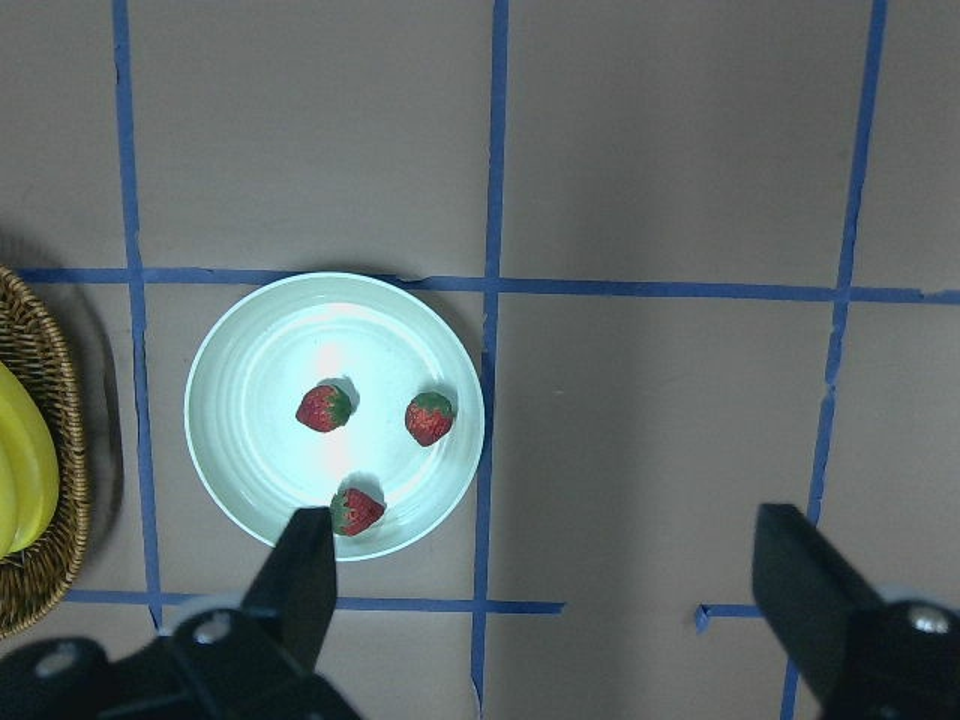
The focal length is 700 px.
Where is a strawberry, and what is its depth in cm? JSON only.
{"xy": [428, 419], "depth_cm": 45.6}
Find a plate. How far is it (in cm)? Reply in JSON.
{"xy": [311, 329], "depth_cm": 46.7}
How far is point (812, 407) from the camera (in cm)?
49.1
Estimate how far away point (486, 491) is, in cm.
50.0
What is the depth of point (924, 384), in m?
0.491
